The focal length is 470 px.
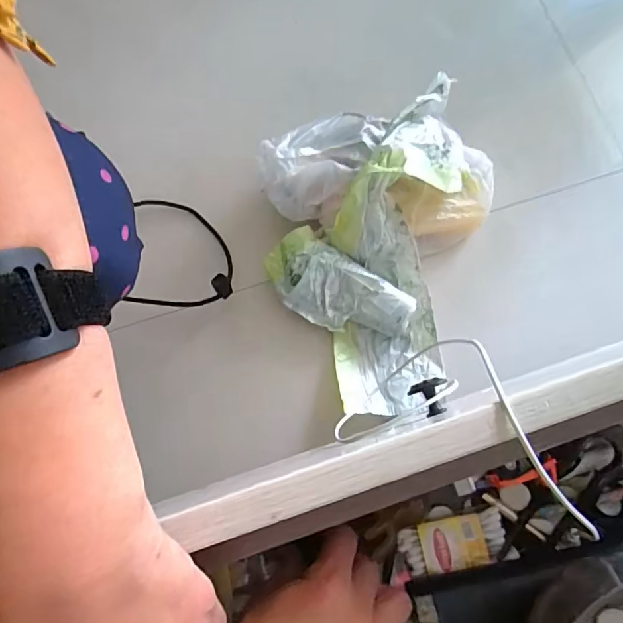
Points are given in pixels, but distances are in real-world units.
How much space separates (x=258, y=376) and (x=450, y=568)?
9.68 inches

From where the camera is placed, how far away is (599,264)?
1.768ft

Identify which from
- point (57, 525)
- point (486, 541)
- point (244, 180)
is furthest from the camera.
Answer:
point (244, 180)

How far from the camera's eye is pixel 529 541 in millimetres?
347

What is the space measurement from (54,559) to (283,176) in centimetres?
39.3

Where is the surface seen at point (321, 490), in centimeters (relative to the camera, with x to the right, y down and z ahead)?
(0.5, 8.6, 22.8)

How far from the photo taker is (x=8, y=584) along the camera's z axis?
145mm

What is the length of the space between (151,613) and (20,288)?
128mm

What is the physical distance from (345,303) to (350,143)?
0.167 metres

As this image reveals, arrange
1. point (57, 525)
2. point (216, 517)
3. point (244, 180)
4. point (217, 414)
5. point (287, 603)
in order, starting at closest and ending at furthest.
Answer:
point (57, 525)
point (216, 517)
point (287, 603)
point (217, 414)
point (244, 180)

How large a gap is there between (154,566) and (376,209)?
37.9 centimetres

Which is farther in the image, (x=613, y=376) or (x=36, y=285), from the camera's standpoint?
(x=613, y=376)

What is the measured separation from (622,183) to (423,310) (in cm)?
29.1

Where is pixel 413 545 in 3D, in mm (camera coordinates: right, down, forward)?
(74, 171, 345)

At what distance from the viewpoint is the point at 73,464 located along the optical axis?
0.499 feet

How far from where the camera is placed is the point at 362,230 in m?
0.485

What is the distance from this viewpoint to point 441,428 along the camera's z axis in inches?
9.23

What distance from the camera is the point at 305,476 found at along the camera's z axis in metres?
0.230

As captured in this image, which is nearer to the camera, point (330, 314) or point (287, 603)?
point (287, 603)

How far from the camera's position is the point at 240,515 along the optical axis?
22.5 centimetres

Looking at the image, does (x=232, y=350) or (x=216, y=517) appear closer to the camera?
(x=216, y=517)

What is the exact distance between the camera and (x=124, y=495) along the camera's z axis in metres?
0.163

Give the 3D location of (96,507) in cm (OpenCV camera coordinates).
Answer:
(-7.0, 6.4, 15.4)
